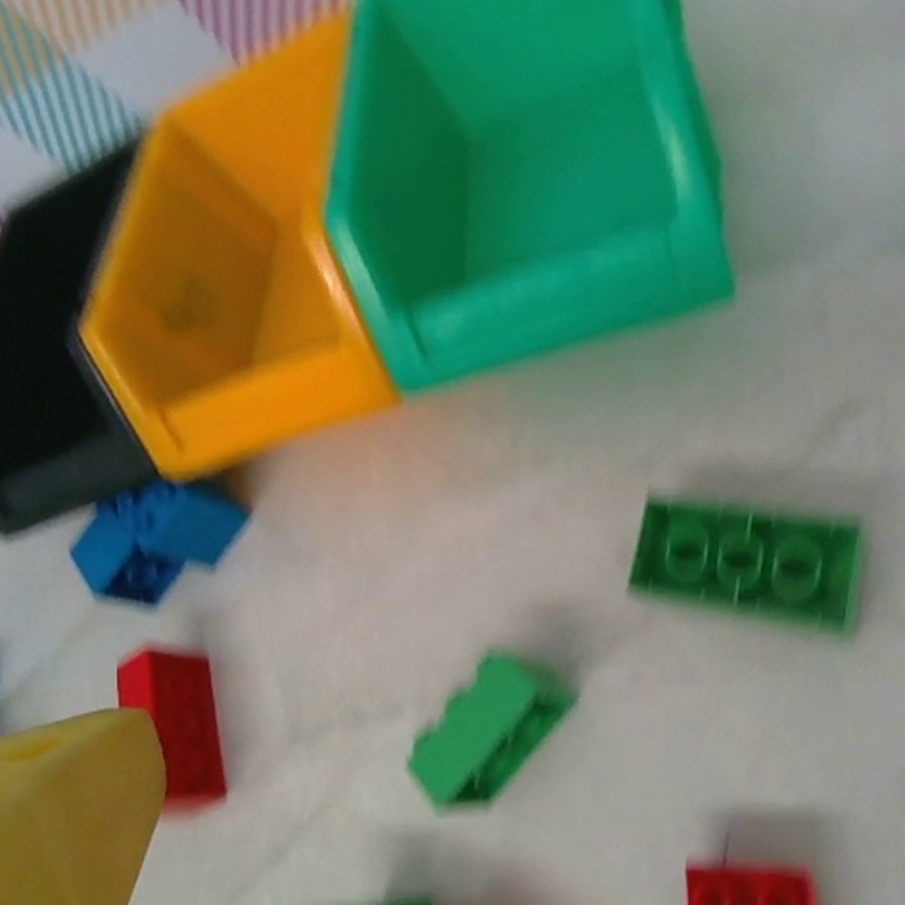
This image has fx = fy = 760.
How far away from the viewer does the red lego at (162,681) sit? Tell me briefly.
Answer: Somewhere near 305 millimetres.
Tell me the sideways offset of the red lego at (162,681) relative to the end effector. Tell me briefly.
Answer: From here, 149 millimetres to the left.
What's the forward offset of the green lego at (464,758) from the fingertips along the tool axis? Tell me briefly.
Answer: 96 millimetres in the pointing direction.
Would the jaws have to travel up or down in the wrist-cam image to be aimed directly at the green lego at (464,758)? Tell me briefly.
Answer: It's down.
Is the green lego at (464,758) left or right of the gripper, and by how much? Tell me briefly.
Answer: Roughly 19 millimetres to the left.
